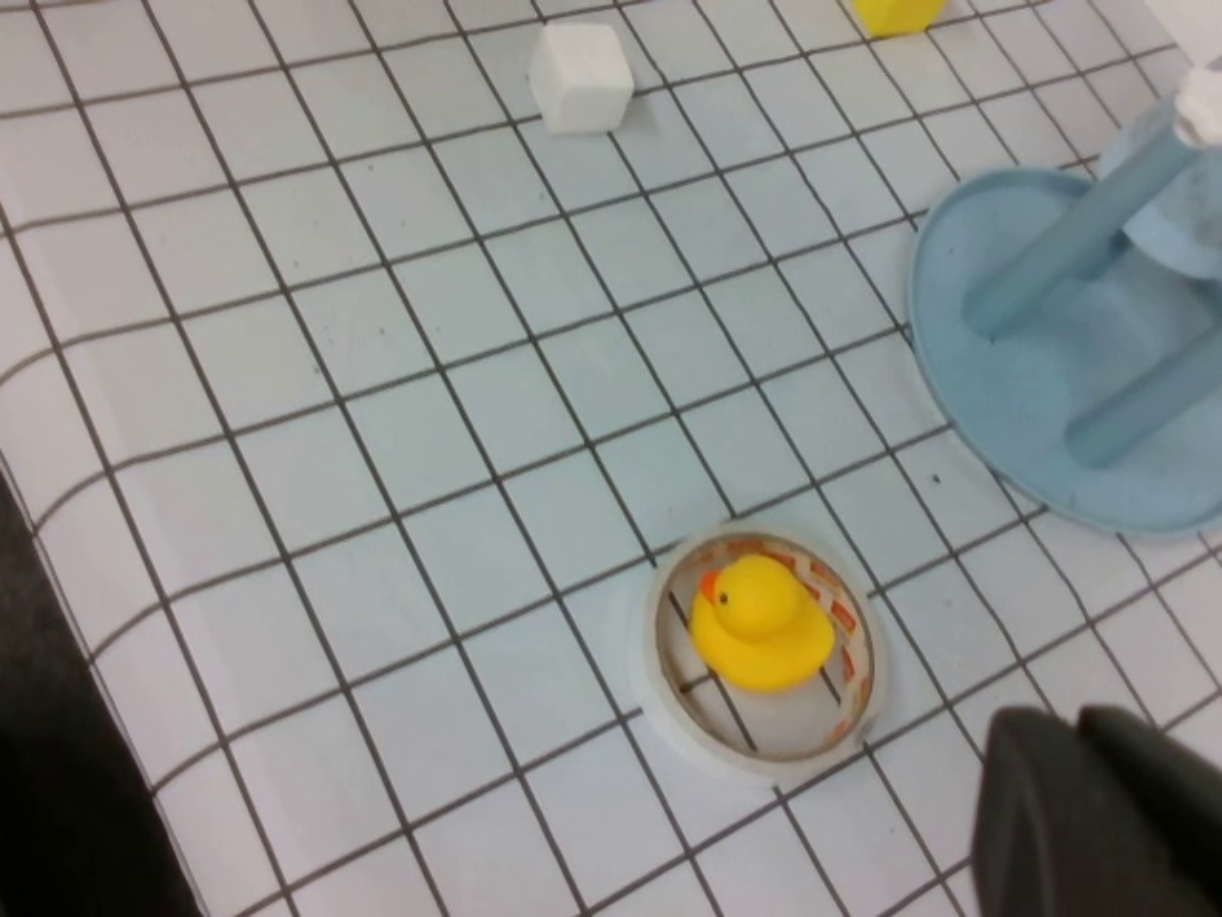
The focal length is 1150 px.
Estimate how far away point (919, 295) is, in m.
0.48
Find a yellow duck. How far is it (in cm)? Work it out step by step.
Position in the image: (760, 631)
Edges: (713, 571), (800, 683)
Size in pixels = √((800 − 713)² + (683 − 571)²) = 142 px
Physical size ≈ 4.5 cm
Depth = focal length × physical size ÷ size in pixels = 1150 × 4.5 ÷ 142 = 36.4 cm
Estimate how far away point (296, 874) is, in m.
0.33
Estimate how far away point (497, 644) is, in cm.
36.9
